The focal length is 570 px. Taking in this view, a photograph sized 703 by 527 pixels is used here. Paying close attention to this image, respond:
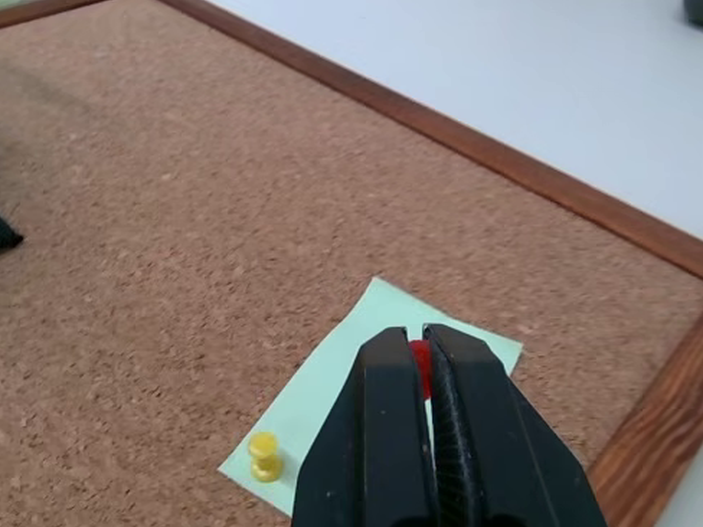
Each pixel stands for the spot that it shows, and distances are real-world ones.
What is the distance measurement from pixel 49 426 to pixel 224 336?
0.05 metres

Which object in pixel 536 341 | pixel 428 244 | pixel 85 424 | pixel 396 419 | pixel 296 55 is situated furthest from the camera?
pixel 296 55

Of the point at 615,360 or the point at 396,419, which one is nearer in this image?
the point at 396,419

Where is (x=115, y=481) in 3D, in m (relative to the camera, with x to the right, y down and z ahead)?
(-0.057, 0.053, 0.134)

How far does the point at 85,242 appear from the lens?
0.636ft

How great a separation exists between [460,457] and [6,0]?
1.385 feet

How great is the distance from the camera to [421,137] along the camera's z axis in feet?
0.82

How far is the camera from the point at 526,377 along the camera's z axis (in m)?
0.16

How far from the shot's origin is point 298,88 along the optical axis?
0.28 meters

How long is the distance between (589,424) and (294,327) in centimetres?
8.7

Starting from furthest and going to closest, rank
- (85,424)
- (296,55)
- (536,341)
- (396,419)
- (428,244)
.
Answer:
(296,55), (428,244), (536,341), (85,424), (396,419)

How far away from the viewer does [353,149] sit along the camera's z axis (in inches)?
9.49

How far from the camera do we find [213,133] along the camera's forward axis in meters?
0.25

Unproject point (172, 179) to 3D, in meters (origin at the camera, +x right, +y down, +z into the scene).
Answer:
(-0.069, -0.032, 0.221)

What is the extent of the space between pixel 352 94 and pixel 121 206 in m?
0.12

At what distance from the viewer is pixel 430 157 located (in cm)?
23.8

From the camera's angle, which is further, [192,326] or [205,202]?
[205,202]

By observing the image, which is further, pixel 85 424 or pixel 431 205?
pixel 431 205

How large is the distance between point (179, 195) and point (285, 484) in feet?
0.40

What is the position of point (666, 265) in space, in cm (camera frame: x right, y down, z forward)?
(11.0, 0.1, 19.5)

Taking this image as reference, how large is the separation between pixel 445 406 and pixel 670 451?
0.321 ft

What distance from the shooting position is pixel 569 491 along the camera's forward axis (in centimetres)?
6.2

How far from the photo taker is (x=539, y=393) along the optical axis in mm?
155
